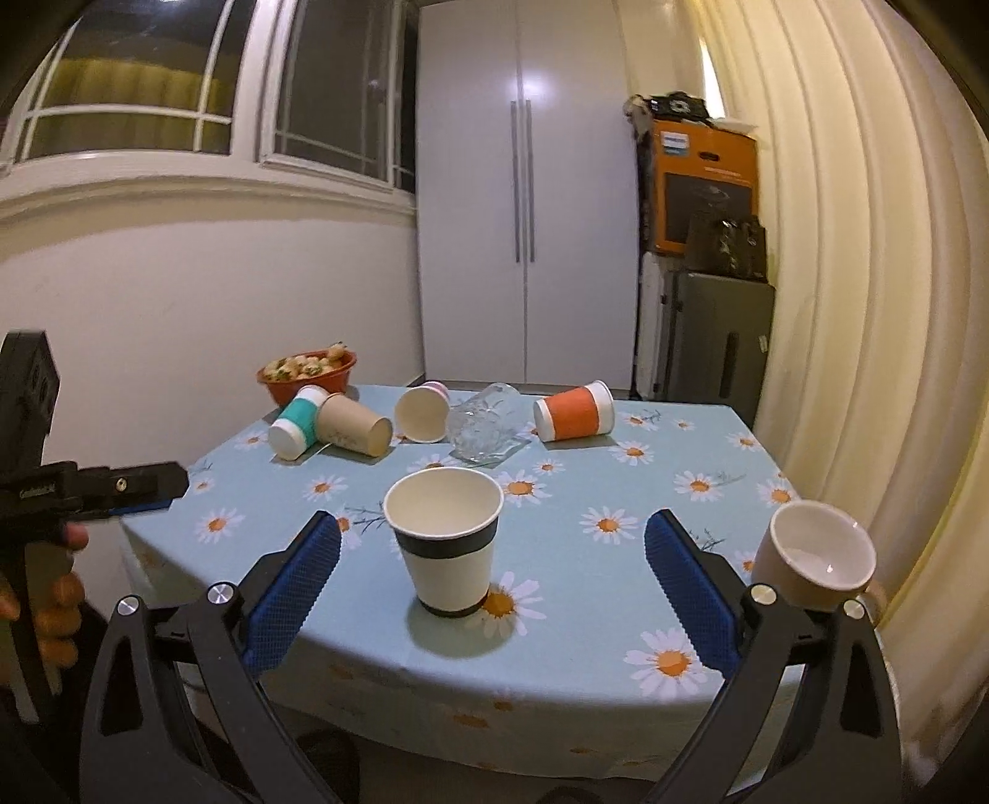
true length of the orange-sleeved cup at [581, 411] (meters):
0.101
the orange-sleeved cup at [581, 411]_width (meters):
0.060
camera-to-orange-sleeved cup at [581, 411] distance (meters):
0.461
the red food bowl at [334, 381] ↔ the orange box at [702, 166] distance (meters):
1.410
